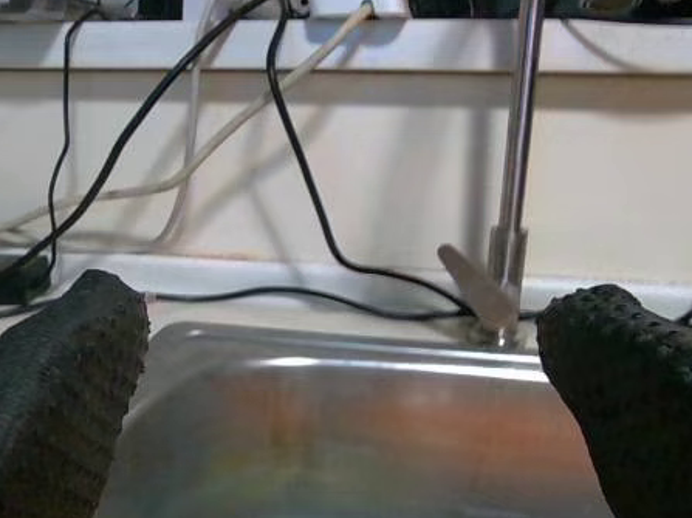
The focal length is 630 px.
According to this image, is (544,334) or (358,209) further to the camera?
(358,209)

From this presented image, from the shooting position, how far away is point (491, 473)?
43.6cm

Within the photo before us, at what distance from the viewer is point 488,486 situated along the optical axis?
438 millimetres

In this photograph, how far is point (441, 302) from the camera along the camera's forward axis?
0.505 metres

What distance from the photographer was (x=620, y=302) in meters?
0.094

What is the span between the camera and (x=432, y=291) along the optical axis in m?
0.509

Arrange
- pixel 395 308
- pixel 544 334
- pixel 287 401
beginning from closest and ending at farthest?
pixel 544 334, pixel 287 401, pixel 395 308

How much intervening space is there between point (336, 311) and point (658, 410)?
1.440 feet

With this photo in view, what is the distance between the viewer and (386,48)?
448mm

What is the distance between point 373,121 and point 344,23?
97 millimetres

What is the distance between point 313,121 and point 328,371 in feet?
0.659

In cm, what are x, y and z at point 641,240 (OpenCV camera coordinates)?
(22.9, -1.5, 49.0)

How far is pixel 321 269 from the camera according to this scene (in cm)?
52.9

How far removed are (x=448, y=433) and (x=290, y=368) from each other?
119 mm

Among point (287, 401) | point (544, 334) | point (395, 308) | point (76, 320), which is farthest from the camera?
point (395, 308)

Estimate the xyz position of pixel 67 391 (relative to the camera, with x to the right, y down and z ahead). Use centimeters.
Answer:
(-3.2, 1.5, 6.9)

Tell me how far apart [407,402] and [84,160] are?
34.0cm

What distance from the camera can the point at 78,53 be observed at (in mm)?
475

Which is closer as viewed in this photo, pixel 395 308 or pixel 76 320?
pixel 76 320

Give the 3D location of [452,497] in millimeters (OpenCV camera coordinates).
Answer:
(76, 170, 444)

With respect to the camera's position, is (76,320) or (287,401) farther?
(287,401)

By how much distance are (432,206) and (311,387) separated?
0.586ft

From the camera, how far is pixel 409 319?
0.500 metres
